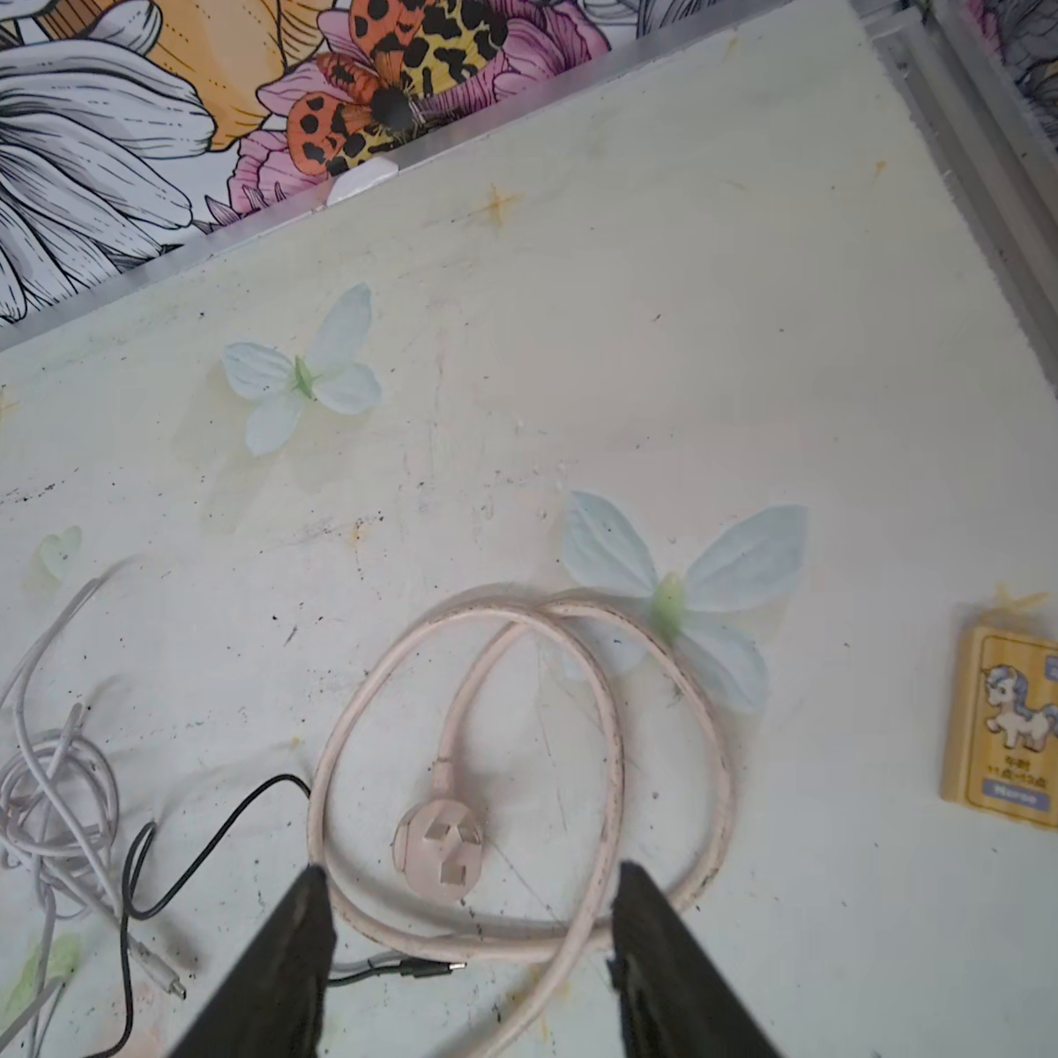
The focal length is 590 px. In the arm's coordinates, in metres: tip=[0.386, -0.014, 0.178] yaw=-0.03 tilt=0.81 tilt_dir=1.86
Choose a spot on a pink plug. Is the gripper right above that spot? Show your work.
Pink plug: at (436, 847)
Spot straight below the gripper: (588, 806)
Offset right in the picture ~ -0.058 m
Offset up in the picture ~ -0.013 m
Picture right, in the arm's axes = (cos(yaw), sin(yaw)) = (cos(-0.03), sin(-0.03)) = (1.000, -0.030)
Picture up, in the arm's axes = (-sin(yaw), cos(yaw)) = (0.030, 1.000)
Move = offset right * picture right + offset up * picture up = -0.058 * (1.000, -0.030) + (-0.013) * (0.030, 1.000) = (-0.058, -0.011) m
Target = tip + move = (0.386, -0.014) + (-0.058, -0.011) = (0.328, -0.025) m
Distance to move = sqrt((-0.058)**2 + (-0.011)**2) = 0.059 m
Lined up (within 0.02 m)? 0.059 >= 0.02, so no
